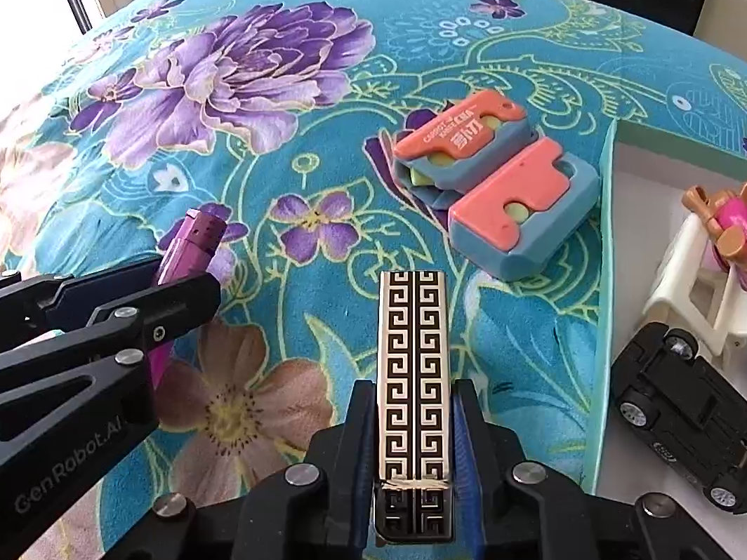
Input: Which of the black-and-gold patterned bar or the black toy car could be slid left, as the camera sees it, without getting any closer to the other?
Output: the black-and-gold patterned bar
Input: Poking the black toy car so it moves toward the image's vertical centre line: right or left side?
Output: right
